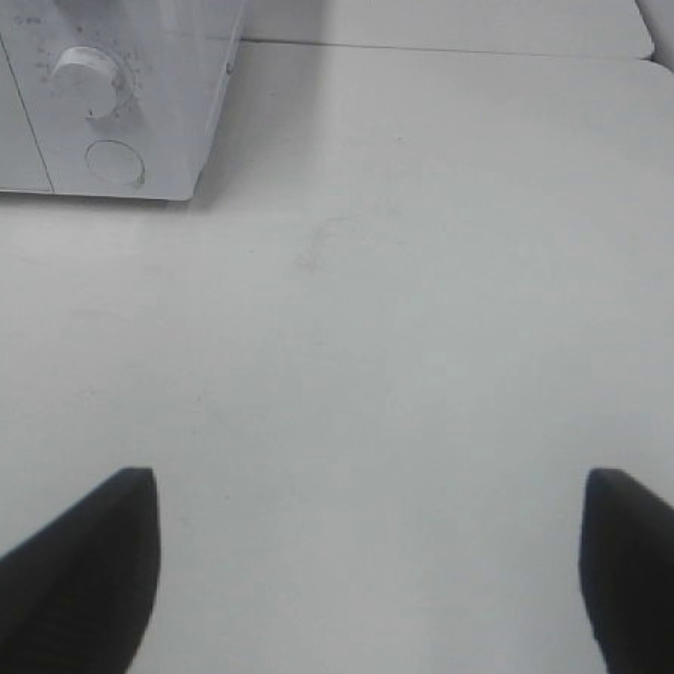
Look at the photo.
Measured against the claw, the microwave @ column 50, row 92 lies left.
Ignoring sideways offset, the microwave @ column 50, row 92 is ahead of the fingertips along the tool axis by 37.5 cm.
In this image, the round button @ column 91, row 80 sits on the gripper's left.
Seen from the hand camera, aiming at the round button @ column 91, row 80 calls for a shift up.
In the wrist camera frame, the gripper points at the microwave @ column 50, row 92 by going up.
